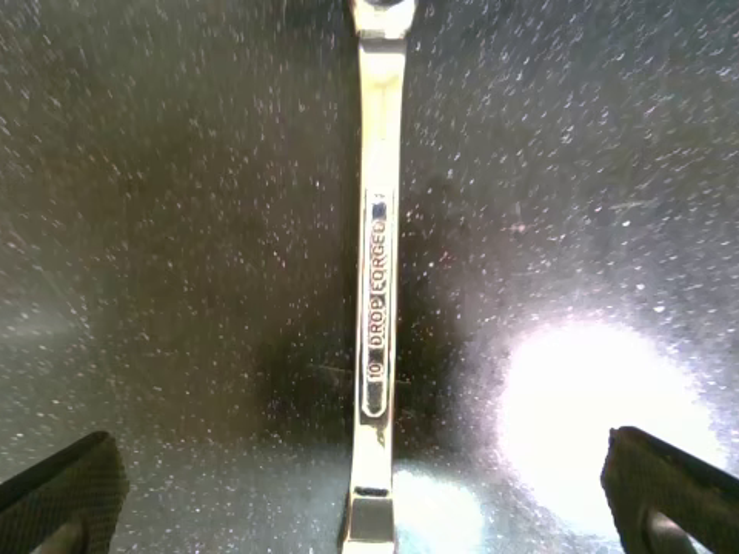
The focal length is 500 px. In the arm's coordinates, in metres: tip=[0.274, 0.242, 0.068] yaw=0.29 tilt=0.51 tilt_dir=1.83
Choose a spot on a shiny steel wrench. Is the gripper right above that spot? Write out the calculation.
Shiny steel wrench: pixel (373, 485)
Going straight down, the gripper lands at: (360, 405)
Error right in the picture ≈ 0.004 m
Error up in the picture ≈ -0.025 m
Picture right, in the arm's axes = (cos(yaw), sin(yaw)) = (cos(0.29), sin(0.29)) = (0.958, 0.286)
Picture up, in the arm's axes = (-sin(yaw), cos(yaw)) = (-0.286, 0.958)
Move = error right * picture right + error up * picture up = 0.004 * (0.958, 0.286) + (-0.025) * (-0.286, 0.958) = (0.011, -0.023) m
New position = tip + move = (0.274, 0.242) + (0.011, -0.023) = (0.285, 0.219) m
Distance to move = sqrt(0.011^2 + (-0.023)^2) = 0.025 m
Lined up (within 0.02 m)? 0.025 >= 0.02, so no
